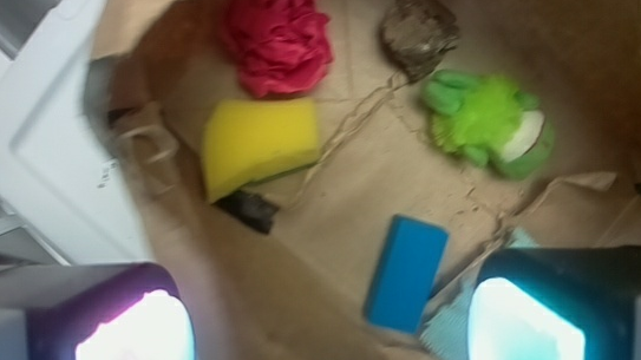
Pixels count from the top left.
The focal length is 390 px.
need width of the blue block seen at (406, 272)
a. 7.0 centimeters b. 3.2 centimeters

b.

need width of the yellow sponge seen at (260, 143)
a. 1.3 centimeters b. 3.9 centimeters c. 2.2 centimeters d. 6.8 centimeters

b.

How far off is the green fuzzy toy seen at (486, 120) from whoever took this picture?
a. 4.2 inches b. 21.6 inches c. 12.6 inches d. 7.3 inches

d.

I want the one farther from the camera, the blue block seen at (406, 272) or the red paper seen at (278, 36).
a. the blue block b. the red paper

a.

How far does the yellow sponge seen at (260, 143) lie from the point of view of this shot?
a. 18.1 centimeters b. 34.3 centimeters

a.

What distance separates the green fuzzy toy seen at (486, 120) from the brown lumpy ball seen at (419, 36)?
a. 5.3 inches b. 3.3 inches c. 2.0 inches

c.

